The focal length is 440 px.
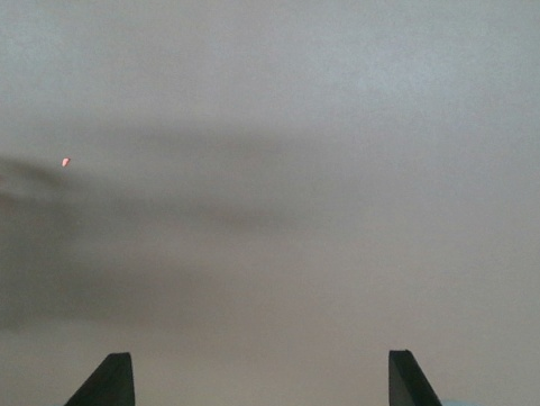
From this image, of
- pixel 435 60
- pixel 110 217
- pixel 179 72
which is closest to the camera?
pixel 435 60

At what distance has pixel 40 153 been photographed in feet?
1.949

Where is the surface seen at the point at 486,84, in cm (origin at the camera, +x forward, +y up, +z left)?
(51.8, 14.5, -26.6)

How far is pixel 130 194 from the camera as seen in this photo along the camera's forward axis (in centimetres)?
59.6

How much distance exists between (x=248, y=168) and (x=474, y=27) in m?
0.325

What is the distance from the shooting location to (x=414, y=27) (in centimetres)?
51.1

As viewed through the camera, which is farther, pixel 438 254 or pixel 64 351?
pixel 64 351

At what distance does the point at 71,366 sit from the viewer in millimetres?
671

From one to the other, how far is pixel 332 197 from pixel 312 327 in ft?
0.632

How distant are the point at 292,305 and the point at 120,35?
42.0cm

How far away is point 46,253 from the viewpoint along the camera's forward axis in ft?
2.064

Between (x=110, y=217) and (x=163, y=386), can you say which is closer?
(x=110, y=217)

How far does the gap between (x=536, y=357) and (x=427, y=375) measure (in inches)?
6.10

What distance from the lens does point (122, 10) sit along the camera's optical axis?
0.539 m

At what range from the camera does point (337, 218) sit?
577 millimetres

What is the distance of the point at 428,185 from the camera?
555mm

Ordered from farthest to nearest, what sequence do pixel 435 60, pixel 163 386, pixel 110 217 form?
1. pixel 163 386
2. pixel 110 217
3. pixel 435 60

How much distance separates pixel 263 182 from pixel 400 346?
0.306 meters

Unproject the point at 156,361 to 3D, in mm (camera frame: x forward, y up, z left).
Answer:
(655, -236, 168)

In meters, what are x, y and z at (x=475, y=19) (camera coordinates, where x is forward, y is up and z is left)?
(0.502, 0.219, -0.245)

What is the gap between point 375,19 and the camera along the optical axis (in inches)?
20.21

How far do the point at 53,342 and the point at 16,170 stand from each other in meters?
0.261
